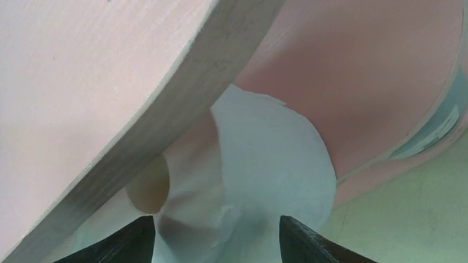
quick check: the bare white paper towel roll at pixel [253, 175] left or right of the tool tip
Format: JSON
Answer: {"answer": "right"}
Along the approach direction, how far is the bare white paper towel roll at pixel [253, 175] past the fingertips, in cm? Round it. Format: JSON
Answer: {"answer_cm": 1}
